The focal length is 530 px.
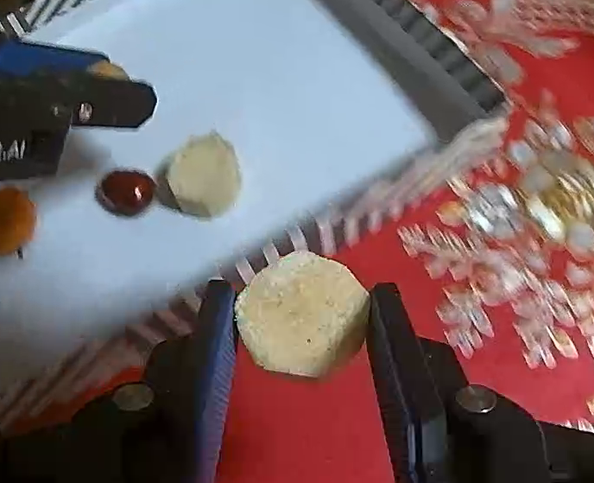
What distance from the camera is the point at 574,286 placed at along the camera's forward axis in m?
0.21

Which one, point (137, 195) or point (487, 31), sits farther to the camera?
point (487, 31)

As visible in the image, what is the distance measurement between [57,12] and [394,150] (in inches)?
8.95

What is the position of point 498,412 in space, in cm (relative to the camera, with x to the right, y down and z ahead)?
(3.0, 2.7, 7.4)

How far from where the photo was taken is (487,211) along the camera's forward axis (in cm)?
22.6

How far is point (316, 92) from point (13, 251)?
17.2cm

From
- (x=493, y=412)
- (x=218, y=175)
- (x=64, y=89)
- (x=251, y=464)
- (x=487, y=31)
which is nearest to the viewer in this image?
(x=493, y=412)

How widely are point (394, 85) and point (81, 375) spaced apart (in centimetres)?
19.9

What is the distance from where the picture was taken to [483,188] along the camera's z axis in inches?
9.07

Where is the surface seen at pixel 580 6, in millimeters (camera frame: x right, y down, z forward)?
(176, -137, 268)

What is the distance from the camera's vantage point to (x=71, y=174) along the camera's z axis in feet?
0.85

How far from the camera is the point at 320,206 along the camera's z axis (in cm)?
23.5

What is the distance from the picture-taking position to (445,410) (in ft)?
0.26

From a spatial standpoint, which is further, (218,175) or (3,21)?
(3,21)

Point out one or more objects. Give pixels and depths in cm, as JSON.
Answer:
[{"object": "small orange fruit", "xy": [3, 221], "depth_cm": 22.3}, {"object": "dark red fruit", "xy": [127, 191], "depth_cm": 23.3}]

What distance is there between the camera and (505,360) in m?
0.20

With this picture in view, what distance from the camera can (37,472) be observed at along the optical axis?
0.07m

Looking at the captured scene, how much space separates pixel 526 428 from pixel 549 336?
0.487 feet
